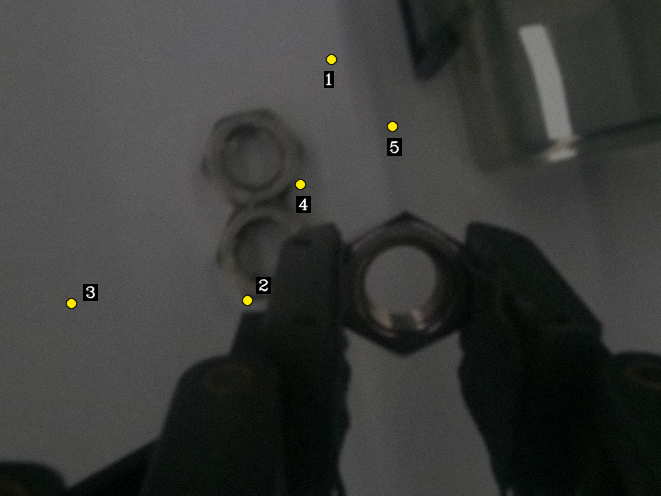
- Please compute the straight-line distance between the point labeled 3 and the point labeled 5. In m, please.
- 0.089 meters
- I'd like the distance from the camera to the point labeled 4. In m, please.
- 0.154 meters
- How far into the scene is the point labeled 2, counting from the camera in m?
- 0.153 meters
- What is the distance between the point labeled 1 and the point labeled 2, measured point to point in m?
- 0.062 meters
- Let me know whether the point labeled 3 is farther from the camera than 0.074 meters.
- yes
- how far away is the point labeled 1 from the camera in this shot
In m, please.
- 0.155 meters
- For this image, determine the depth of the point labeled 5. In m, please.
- 0.155 meters
